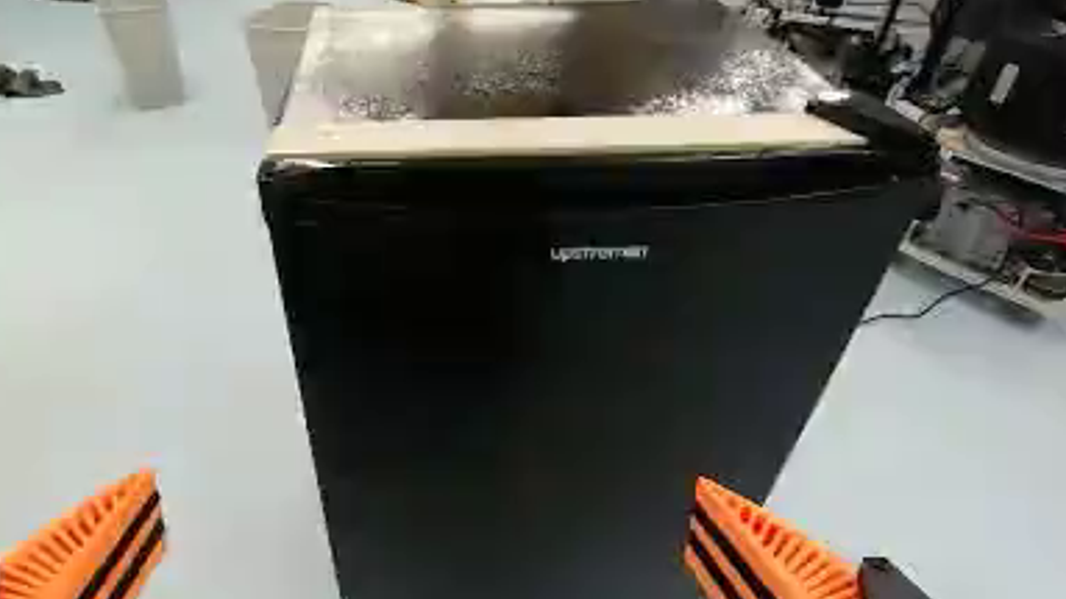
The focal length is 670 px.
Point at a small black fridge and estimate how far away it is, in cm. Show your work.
Location: (555, 402)
Edge pixels: (294, 354), (853, 332)
Apparent size = sqrt((853 - 294)^2 + (354 - 332)^2) = 559 px
Physical size: about 45.6 cm
Depth = focal length * physical size / apparent size = 670 * 45.6 / 559 = 54.7 cm
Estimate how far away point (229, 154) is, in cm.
225.1
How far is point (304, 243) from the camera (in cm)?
47.1
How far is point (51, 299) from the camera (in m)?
1.631
